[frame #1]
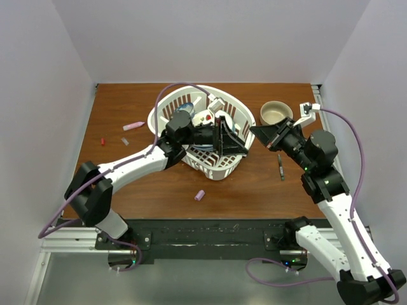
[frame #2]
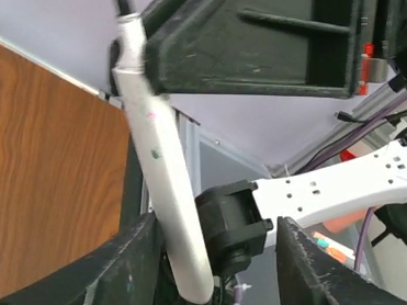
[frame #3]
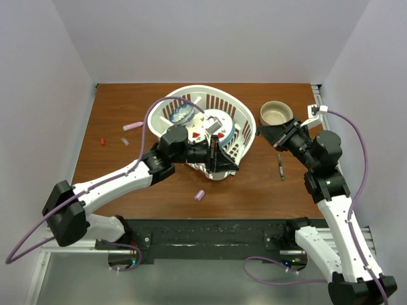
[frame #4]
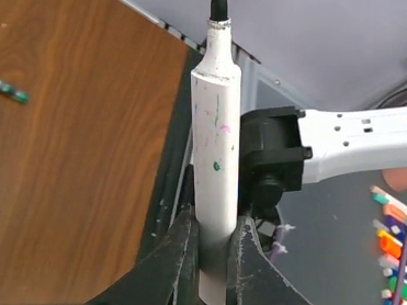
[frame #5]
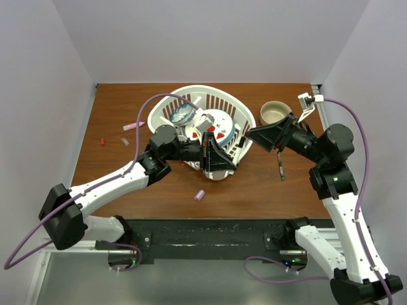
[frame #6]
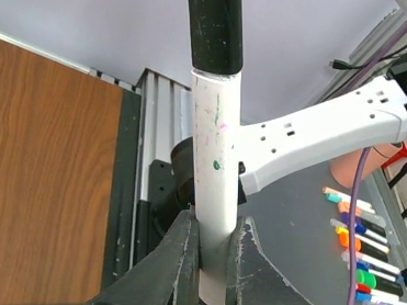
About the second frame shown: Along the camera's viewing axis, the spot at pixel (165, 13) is 4.8 inches out.
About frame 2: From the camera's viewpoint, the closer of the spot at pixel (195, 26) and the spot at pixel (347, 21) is the spot at pixel (195, 26).
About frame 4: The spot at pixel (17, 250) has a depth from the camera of 14.7 inches.
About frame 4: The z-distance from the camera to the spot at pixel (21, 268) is 14.5 inches.
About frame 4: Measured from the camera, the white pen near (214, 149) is 4.5 inches away.
